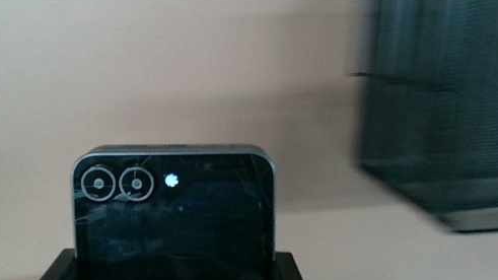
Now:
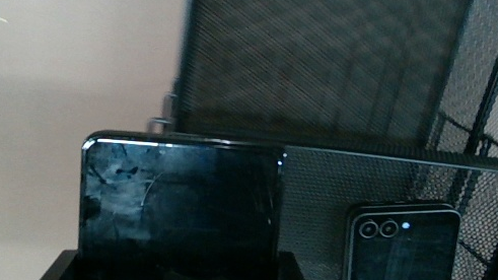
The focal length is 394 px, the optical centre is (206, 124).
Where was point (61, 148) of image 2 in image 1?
[265, 72]
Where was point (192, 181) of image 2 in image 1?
moved
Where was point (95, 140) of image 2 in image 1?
moved
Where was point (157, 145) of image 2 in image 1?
moved
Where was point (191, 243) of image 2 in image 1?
moved
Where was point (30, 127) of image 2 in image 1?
[236, 54]
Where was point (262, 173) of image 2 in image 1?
moved
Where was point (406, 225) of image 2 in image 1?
out of view
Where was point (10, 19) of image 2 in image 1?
out of view
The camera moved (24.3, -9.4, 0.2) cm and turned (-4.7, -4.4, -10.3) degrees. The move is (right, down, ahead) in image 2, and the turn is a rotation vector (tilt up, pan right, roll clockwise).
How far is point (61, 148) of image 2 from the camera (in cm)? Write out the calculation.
Match in image 1: (265, 72)
Lens distortion: small
Without the rotation = (265, 72) rotated by (4.7, 4.4, 10.3) degrees = (309, 52)
Shift in x = 309 - 61 = 248 px
Pixels from centre = 309 - 206 = 103 px
Depth = (focal length * move right - pixels from centre * move ahead) / shift = (394 * 24.3 - 103 * 0.2) / 248 = (9574.2 - 20.6) / 248 = 9553.6 / 248 = 38.5 cm
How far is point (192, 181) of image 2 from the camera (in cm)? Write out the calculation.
Match in image 1: it moved, so can't triangulate
Estimated depth: about 13.9 cm
